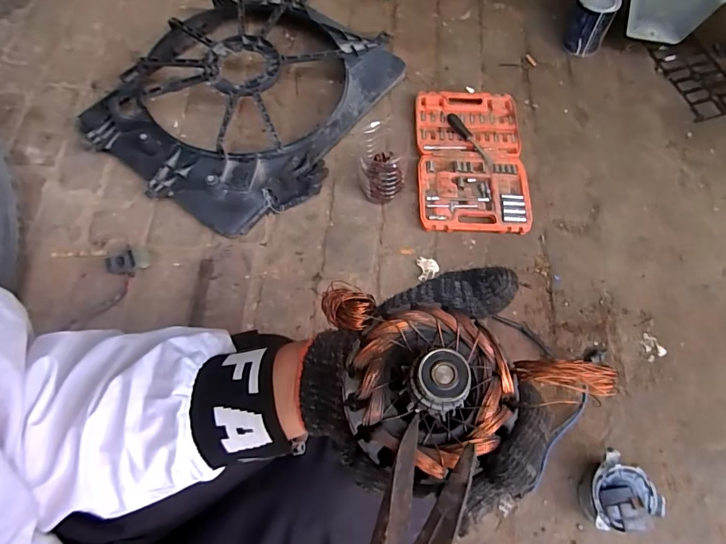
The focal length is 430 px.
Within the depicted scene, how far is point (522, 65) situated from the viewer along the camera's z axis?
112.7 centimetres

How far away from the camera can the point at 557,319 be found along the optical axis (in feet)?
2.846

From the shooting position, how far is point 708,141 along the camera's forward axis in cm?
102.3

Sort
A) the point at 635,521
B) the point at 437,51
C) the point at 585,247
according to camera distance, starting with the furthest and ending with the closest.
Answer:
the point at 437,51
the point at 585,247
the point at 635,521

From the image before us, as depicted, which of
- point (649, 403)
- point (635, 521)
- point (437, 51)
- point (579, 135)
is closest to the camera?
point (635, 521)

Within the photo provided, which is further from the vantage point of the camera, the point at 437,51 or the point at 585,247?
the point at 437,51

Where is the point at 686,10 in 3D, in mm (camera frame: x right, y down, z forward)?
(785, -635, 998)

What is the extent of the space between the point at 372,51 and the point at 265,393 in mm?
1052

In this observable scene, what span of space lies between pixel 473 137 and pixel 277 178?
462mm

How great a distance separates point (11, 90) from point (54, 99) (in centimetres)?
10.7

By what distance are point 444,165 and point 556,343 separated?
18.13 inches

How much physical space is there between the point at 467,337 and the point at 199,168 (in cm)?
89.0

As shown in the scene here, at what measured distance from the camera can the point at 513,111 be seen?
1042mm

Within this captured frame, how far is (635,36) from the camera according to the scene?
1091mm

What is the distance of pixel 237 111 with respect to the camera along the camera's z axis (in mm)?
1076

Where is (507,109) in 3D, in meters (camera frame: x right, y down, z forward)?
(0.358, -0.402, 1.047)

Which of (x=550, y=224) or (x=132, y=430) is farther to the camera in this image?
(x=550, y=224)

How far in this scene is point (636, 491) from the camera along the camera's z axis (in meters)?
0.678

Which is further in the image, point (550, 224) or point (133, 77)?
point (133, 77)

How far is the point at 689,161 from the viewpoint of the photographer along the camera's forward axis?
1.006 m

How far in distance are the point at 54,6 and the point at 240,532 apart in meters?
1.474

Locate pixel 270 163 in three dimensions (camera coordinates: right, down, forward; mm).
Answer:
(-197, -234, 950)

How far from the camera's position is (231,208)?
946 millimetres
